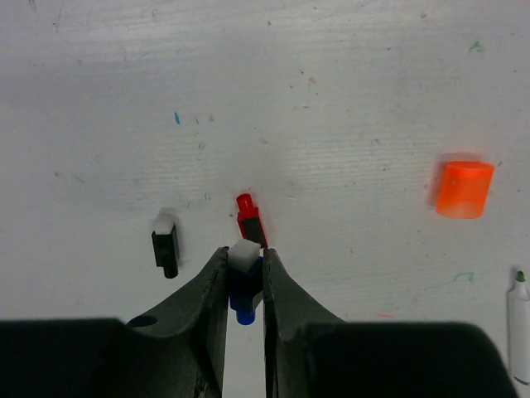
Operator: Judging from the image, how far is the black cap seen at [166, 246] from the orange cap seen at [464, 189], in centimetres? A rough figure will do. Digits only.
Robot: 17
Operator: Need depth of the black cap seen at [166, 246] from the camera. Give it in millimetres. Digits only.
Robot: 191
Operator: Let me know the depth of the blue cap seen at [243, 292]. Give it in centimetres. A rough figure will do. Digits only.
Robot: 13
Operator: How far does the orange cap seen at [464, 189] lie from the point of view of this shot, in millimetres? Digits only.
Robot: 181
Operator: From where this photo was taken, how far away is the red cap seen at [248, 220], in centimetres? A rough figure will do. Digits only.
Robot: 19
